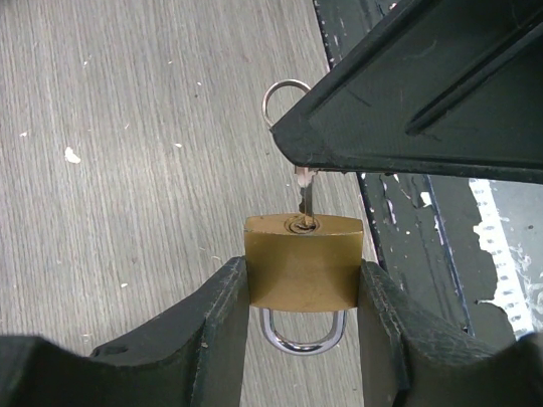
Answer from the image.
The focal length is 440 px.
the brass padlock at (x=304, y=258) width (inches): 1.4
the brass padlock at (x=304, y=258) camera range (inches): 5.2
